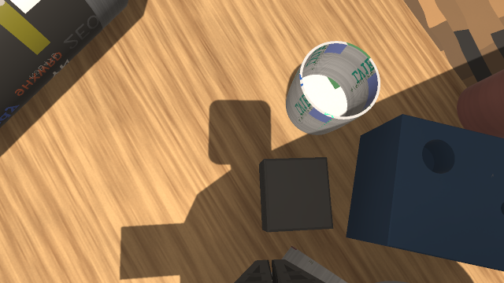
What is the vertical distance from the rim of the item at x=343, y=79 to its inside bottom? 3.2 cm
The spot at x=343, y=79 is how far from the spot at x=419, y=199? 7.1 cm
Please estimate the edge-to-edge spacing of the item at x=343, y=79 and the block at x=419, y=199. 1.1 cm
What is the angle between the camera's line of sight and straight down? 13 degrees
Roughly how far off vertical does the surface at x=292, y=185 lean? 90 degrees
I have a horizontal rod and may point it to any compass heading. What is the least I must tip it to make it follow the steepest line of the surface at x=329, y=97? 0 degrees
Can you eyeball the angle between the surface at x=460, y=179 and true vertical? 90 degrees
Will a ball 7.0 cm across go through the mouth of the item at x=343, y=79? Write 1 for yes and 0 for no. 0
